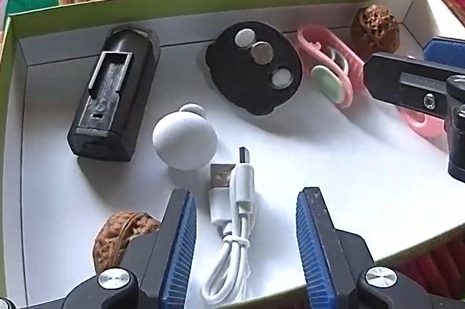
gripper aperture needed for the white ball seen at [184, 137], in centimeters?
2.5 cm, roughly.
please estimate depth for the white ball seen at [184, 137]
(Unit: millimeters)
Estimated at 156 mm.
